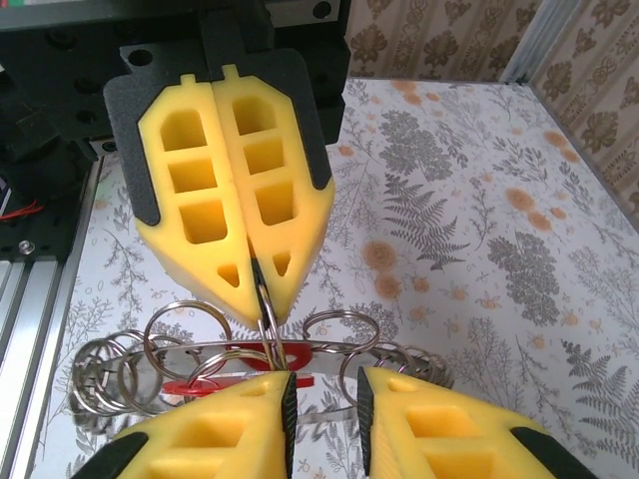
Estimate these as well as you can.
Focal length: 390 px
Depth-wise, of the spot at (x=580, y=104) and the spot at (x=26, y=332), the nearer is the spot at (x=26, y=332).
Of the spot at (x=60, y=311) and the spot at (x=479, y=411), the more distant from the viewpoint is the spot at (x=60, y=311).
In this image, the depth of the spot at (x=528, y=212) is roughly 20.8 inches.
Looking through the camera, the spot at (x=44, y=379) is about 13.0 inches away.
